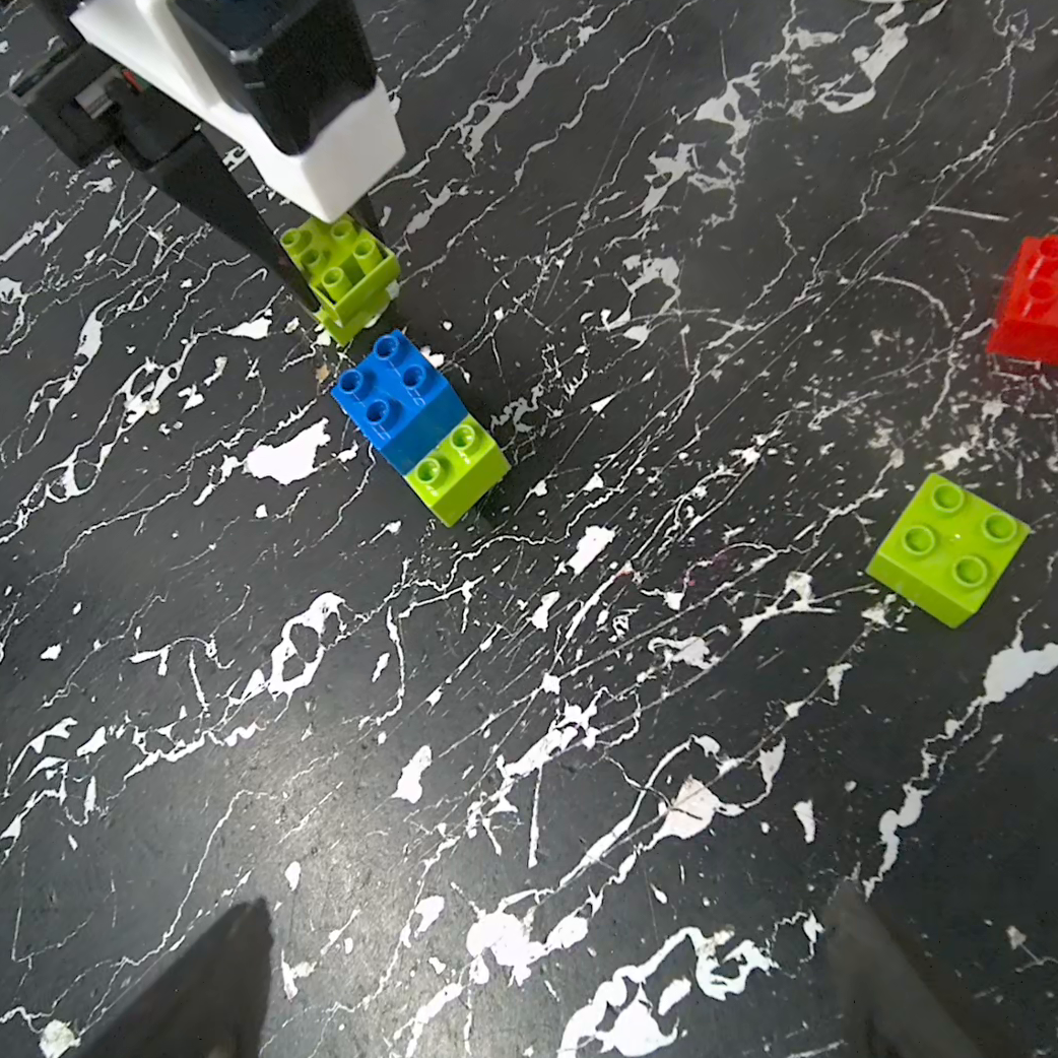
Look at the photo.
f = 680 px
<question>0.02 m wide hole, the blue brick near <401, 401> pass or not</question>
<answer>nope</answer>
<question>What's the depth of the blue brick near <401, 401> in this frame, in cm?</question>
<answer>22.4 cm</answer>
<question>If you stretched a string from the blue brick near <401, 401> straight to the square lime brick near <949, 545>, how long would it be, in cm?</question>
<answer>17.7 cm</answer>
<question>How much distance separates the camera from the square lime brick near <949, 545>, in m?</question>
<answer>0.208 m</answer>
